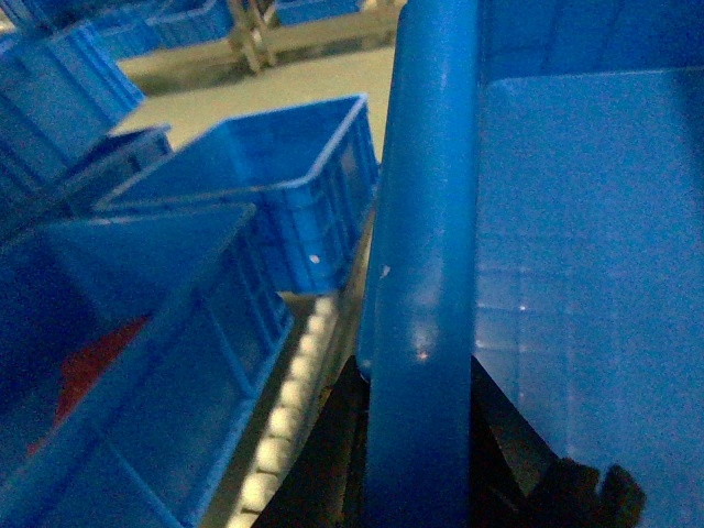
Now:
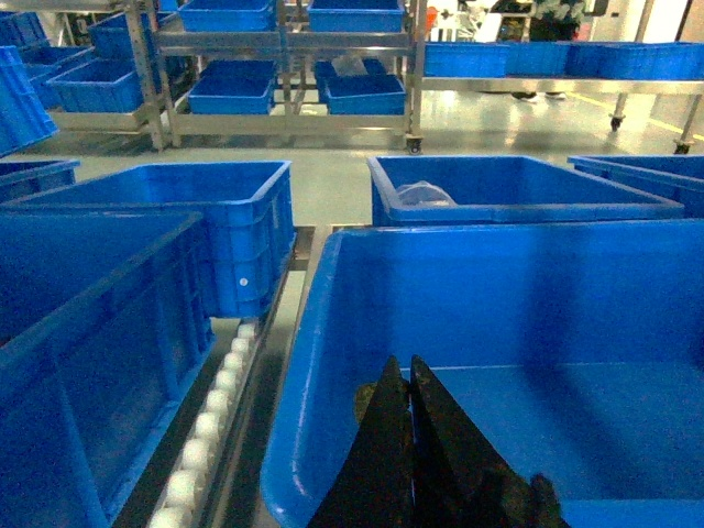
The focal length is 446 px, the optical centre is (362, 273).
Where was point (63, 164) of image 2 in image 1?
[155, 133]
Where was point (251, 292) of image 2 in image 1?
[323, 267]
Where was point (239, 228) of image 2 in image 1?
[300, 209]
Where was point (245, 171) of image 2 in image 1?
[320, 111]
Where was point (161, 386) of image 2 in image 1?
[234, 388]
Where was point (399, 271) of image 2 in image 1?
hidden
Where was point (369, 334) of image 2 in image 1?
hidden
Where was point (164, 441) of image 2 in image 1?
[248, 430]
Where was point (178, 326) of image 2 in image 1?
[245, 327]
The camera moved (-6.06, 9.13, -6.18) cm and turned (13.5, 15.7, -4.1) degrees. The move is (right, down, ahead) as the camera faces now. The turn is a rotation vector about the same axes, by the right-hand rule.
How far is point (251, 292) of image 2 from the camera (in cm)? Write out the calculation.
Match in image 1: (323, 267)
Lens distortion: small
With the camera's turn undone = (323, 267) rotated by (-13.5, -15.7, 4.1) degrees = (187, 370)
Disparity in y = 370 - 292 = 78 px
Pixels from centre = 370 - 273 = 97 px
Depth = (focal length · move down - pixels from centre · move ahead) / disparity = (446 · 9.13 - 97 · (-6.18)) / 78 = (4071.98 - (-599.46)) / 78 = 4671.44 / 78 = 59.9 cm
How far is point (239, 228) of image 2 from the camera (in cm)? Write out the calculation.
Match in image 1: (300, 209)
Lens distortion: small
With the camera's turn undone = (300, 209) rotated by (-13.5, -15.7, 4.1) degrees = (169, 305)
Disparity in y = 305 - 228 = 77 px
Pixels from centre = 305 - 273 = 32 px
Depth = (focal length · move down - pixels from centre · move ahead) / disparity = (446 · 9.13 - 32 · (-6.18)) / 77 = (4071.98 - (-197.76)) / 77 = 4269.74 / 77 = 55.5 cm
